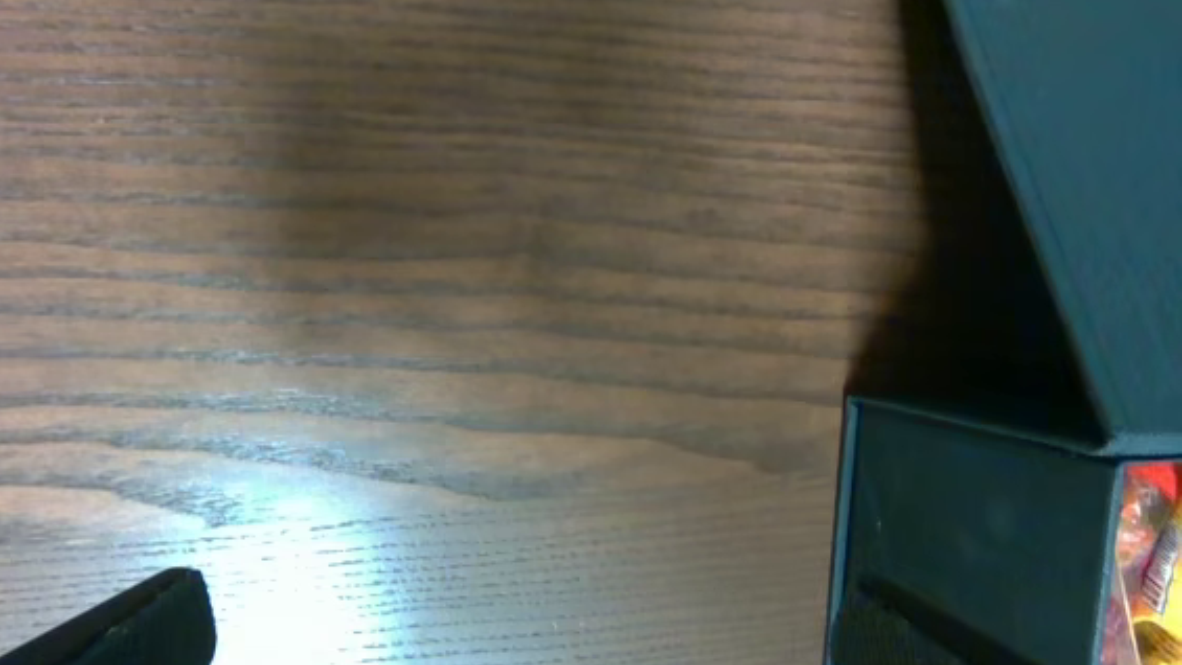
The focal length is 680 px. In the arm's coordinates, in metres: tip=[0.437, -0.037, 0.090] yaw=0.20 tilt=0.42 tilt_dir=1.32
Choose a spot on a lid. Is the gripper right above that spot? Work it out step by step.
Lid: pixel (1072, 51)
Going straight down, the gripper lands at: (448, 456)
Error right in the image ≈ 0.156 m
Error up in the image ≈ 0.109 m
Image right, in the arm's axes = (cos(yaw), sin(yaw)) = (cos(0.20), sin(0.20)) = (0.980, 0.199)
Image up, in the arm's axes = (-sin(yaw), cos(yaw)) = (-0.199, 0.980)
Move = error right × image right + error up × image up = 0.156 × (0.980, 0.199) + 0.109 × (-0.199, 0.980) = (0.131, 0.138) m
Goal = tip + move = (0.437, -0.037) + (0.131, 0.138) = (0.568, 0.101) m
Distance to move = √(0.131² + 0.138²) = 0.190 m
Lined up (within 0.02 m)? 0.190 ≥ 0.02, so no
